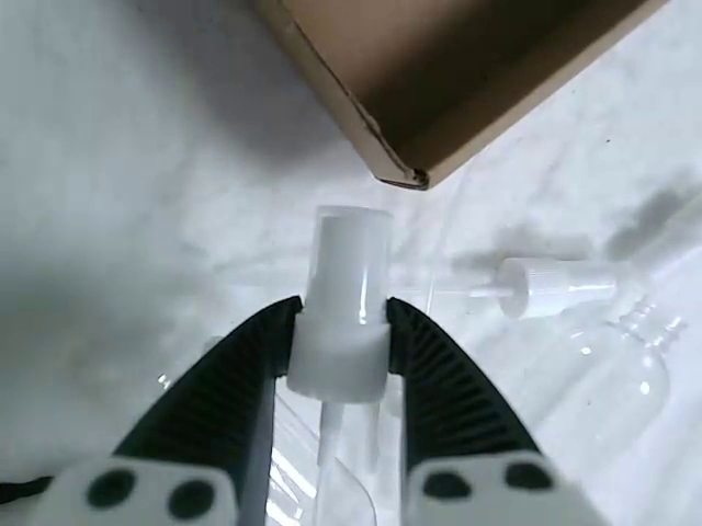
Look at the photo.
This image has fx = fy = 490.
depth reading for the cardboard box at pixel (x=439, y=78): 187 mm
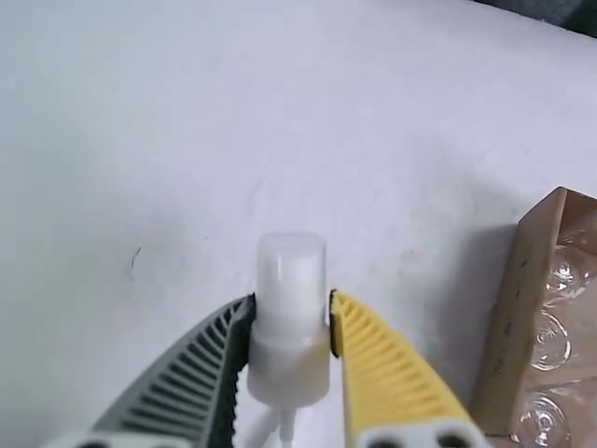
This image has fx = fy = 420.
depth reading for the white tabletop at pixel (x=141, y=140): 307 mm
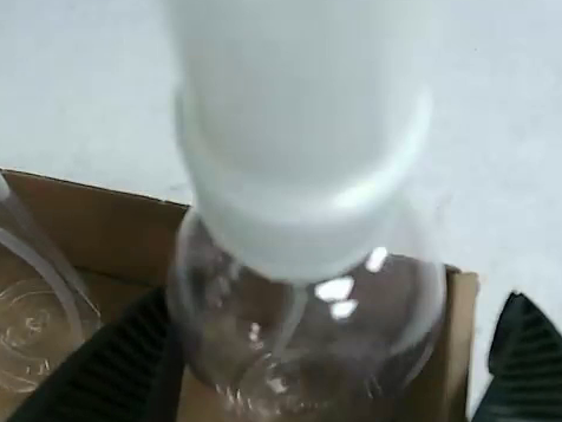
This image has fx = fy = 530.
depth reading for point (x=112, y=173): 204 mm
